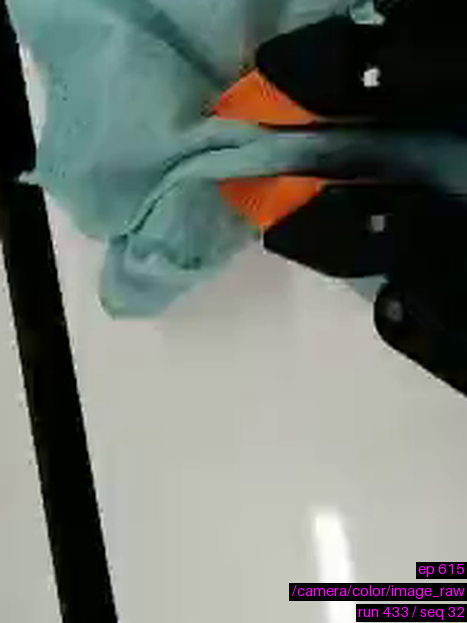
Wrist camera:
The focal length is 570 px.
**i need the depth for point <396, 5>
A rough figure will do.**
Maybe 118 mm.

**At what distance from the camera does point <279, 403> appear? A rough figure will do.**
230 mm or so.

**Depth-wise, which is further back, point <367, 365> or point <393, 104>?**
Point <367, 365>, by depth.

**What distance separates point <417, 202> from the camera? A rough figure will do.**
Close to 122 mm.

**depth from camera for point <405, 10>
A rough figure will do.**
The camera is 117 mm from point <405, 10>.

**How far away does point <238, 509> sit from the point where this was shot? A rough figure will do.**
Close to 247 mm.

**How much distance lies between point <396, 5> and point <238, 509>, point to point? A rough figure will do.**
Estimated: 191 mm.

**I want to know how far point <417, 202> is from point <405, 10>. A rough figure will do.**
Looks like 41 mm.

